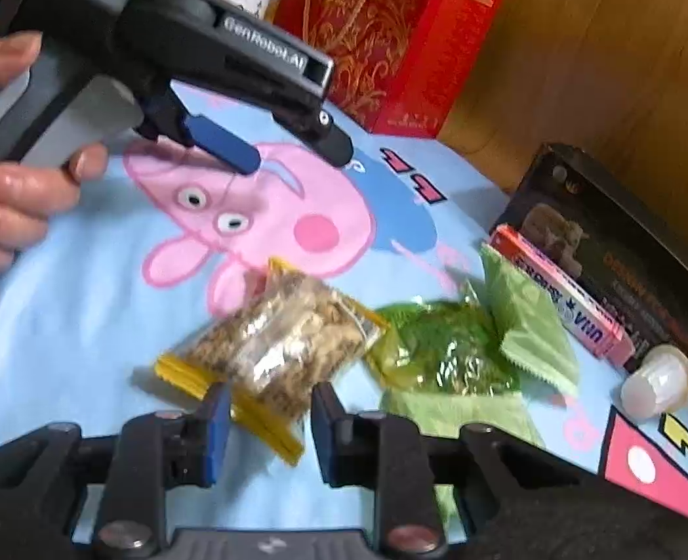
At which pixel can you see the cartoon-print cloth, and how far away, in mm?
(18, 330), 164 mm

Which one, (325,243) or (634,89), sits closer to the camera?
(325,243)

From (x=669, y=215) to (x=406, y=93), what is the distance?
27.3 centimetres

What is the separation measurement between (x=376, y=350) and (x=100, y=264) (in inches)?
5.17

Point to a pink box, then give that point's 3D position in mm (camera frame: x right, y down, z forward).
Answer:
(566,298), at (152, 12, 308)

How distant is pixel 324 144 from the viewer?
0.23 metres

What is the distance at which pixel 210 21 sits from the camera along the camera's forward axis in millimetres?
157

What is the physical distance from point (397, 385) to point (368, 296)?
0.06 metres

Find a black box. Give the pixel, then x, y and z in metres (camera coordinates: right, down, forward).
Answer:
(628, 243), at (0.198, -0.024, 0.297)

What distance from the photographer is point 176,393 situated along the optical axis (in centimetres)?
17.3

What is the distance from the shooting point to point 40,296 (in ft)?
0.59

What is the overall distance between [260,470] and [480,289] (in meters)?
0.19

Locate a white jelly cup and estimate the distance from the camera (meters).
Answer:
[657, 377], 0.262 meters

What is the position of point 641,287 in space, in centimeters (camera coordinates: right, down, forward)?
(20.7, 0.4, 29.5)

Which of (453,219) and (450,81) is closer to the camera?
(453,219)

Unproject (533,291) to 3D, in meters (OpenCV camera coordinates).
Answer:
(0.113, 0.007, 0.277)

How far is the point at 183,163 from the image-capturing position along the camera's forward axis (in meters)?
0.29

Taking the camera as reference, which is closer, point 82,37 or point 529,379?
point 82,37

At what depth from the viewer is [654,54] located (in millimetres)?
341

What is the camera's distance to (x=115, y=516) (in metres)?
0.06

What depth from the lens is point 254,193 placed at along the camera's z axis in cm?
28.8
